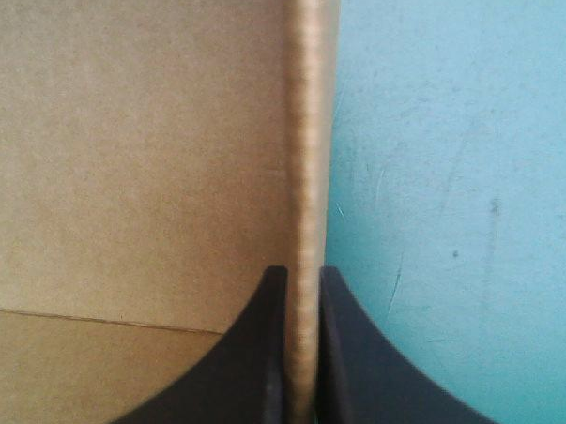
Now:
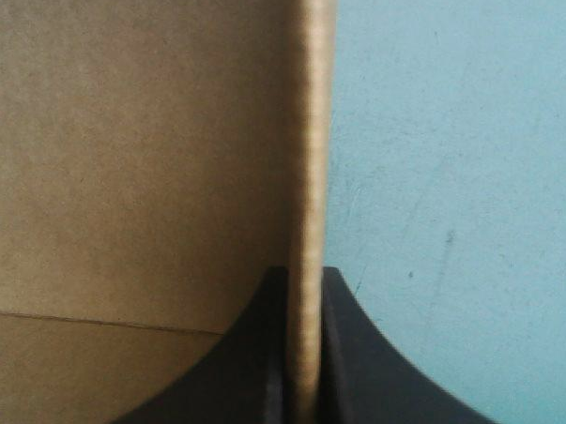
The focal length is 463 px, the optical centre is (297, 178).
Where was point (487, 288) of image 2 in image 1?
[547, 255]
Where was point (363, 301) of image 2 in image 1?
[406, 289]
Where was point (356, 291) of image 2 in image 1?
[396, 280]
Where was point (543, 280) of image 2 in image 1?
out of view
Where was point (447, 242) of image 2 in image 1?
[491, 212]
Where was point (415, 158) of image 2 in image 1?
[439, 124]
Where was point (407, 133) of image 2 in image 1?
[426, 99]
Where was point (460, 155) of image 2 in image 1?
[492, 111]
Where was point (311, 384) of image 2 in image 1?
moved
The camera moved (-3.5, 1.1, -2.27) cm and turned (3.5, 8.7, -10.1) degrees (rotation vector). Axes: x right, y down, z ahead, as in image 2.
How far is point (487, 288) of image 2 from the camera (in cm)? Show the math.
Match in image 1: (547, 255)
Lens distortion: small
Corrected for the turn = (547, 255) rotated by (-3.5, -8.7, 10.1) degrees = (447, 313)
Disparity in x = 447 − 487 = -40 px
Pixels from centre = 447 − 297 = 150 px
Depth = (focal length × move right − pixels from centre × move ahead) ÷ disparity = (463 × (-3.5) − 150 × (-2.27)) ÷ (-40) = (-1620.5 − (-340.5)) ÷ (-40) = -1280 ÷ (-40) = 32.0 cm
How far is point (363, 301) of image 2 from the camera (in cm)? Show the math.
Match in image 1: (406, 289)
Lens distortion: small
Corrected for the turn = (406, 289) rotated by (-3.5, -8.7, 10.1) degrees = (312, 328)
Disparity in x = 312 − 363 = -51 px
Pixels from centre = 312 − 297 = 15 px
Depth = (focal length × move right − pixels from centre × move ahead) ÷ disparity = (463 × (-3.5) − 15 × (-2.27)) ÷ (-51) = (-1620.5 − (-34.05)) ÷ (-51) = -1586.45 ÷ (-51) = 31.1 cm
